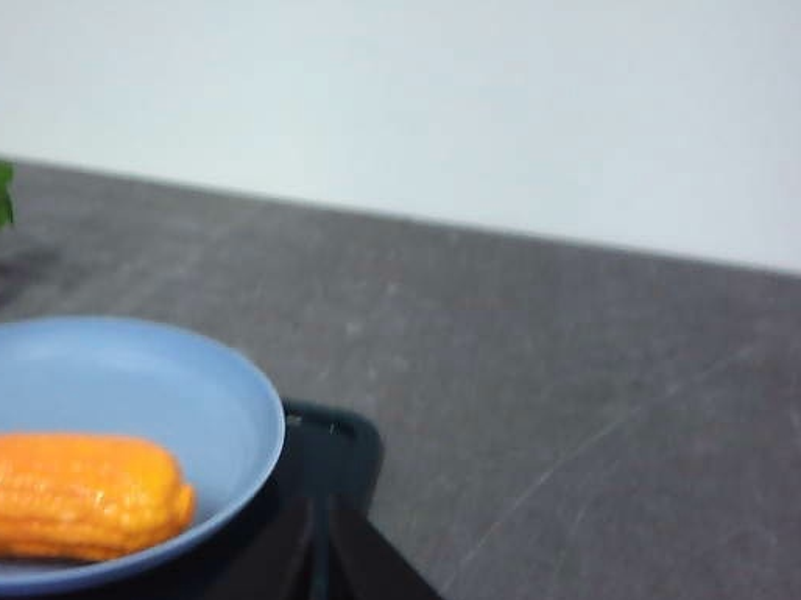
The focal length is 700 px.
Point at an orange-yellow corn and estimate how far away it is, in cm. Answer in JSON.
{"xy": [5, 496], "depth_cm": 25.4}
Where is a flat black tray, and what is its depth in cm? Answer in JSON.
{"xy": [335, 449], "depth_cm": 36.5}
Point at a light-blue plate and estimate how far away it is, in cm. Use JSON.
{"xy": [119, 379], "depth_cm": 39.6}
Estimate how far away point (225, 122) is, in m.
0.734
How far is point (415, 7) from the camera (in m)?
0.639
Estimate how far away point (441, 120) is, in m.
0.681
